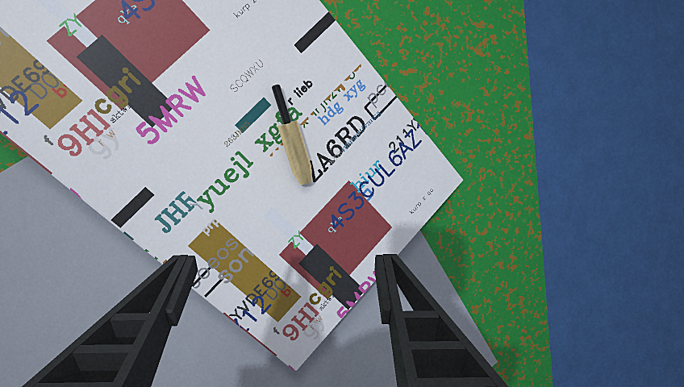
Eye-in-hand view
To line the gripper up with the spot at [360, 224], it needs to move 2.5 centimeters to the right.
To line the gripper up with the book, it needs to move 4.2 centimeters to the left.
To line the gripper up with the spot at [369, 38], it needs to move 3.4 centimeters to the right.
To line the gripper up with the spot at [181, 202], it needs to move 5.6 centimeters to the left.
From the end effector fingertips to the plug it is 10.6 centimeters.
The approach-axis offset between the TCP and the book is 10.1 centimeters.
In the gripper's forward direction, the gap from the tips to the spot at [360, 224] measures 10.6 centimeters.
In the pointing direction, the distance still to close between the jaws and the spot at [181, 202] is 8.7 centimeters.
